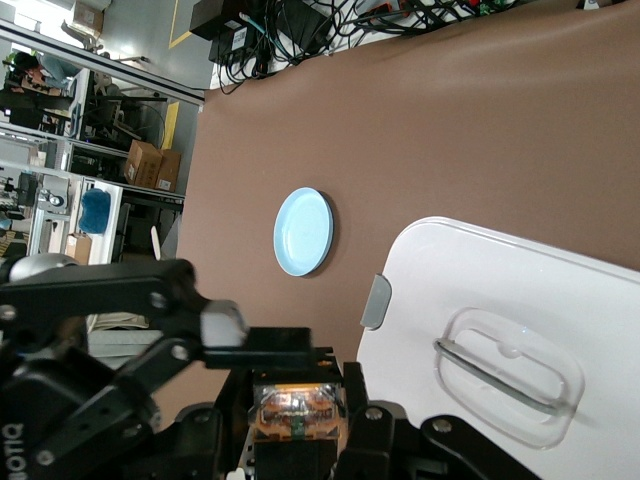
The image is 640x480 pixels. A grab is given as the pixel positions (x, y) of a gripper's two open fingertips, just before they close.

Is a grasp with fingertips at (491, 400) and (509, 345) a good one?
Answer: Yes

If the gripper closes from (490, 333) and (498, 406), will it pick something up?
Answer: Yes

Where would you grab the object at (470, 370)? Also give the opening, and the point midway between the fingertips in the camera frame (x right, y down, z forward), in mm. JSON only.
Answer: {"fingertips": [[482, 387], [503, 350]], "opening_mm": 41, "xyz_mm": [152, 114, 343]}

